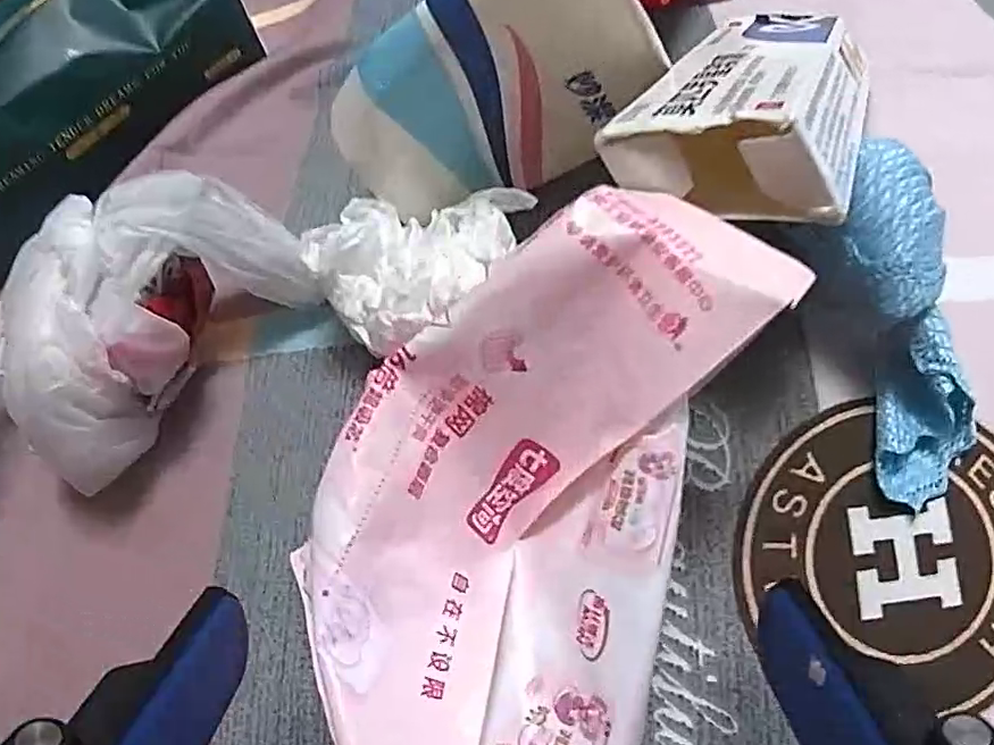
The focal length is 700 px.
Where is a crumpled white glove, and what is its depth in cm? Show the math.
Location: (415, 262)
Endpoints: (329, 305), (495, 194)
Apparent size = √((495 - 329)² + (305 - 194)²) = 200 px
True size ≈ 5.0 cm
Depth = focal length × true size / apparent size = 700 × 5.0 / 200 = 17.5 cm
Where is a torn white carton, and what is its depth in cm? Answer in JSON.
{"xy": [757, 118], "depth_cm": 11.3}
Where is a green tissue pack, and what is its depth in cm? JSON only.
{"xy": [85, 84], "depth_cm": 21.9}
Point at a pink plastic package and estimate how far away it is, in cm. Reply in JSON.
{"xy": [517, 527], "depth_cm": 11.4}
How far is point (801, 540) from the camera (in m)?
0.147
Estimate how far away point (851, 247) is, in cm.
14.3
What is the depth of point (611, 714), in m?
0.106
